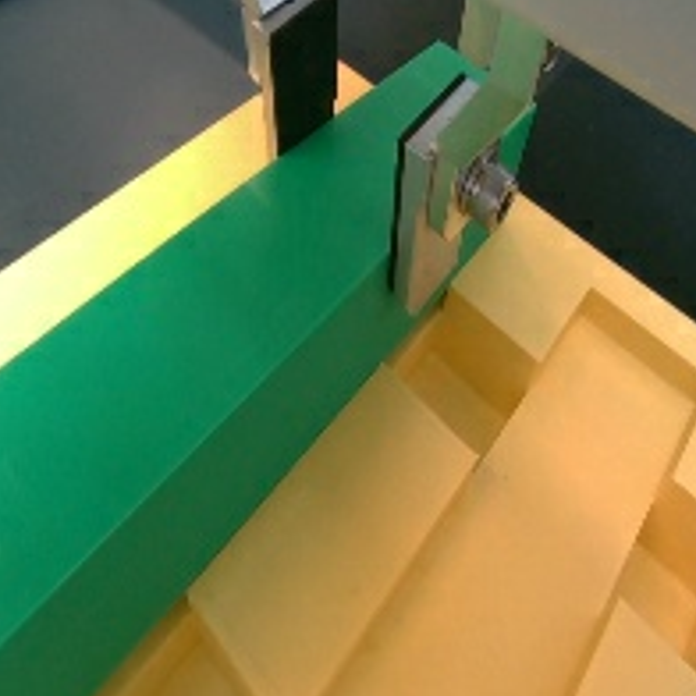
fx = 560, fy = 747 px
Tell me the distance from the viewpoint to the spot at (214, 232).
Answer:
5.0 in
I'd like the distance from the camera to the spot at (598, 289).
Answer:
7.1 in
Estimate the distance between the camera and the spot at (601, 282).
Answer:
7.2 in
Compared with the spot at (118, 694), is the spot at (669, 591) closer to the camera?
Answer:
no
